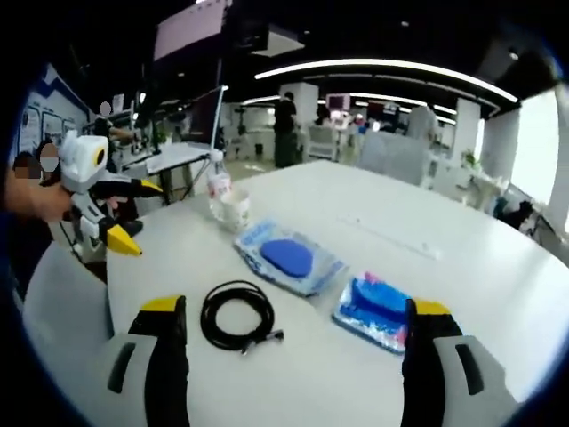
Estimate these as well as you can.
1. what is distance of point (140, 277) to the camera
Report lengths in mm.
272mm.
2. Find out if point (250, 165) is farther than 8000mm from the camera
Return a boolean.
False
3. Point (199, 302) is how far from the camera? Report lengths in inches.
9.9in.
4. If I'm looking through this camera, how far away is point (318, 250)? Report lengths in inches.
14.2in.
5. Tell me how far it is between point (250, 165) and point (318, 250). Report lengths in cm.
407.8cm.
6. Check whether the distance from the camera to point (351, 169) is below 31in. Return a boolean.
False
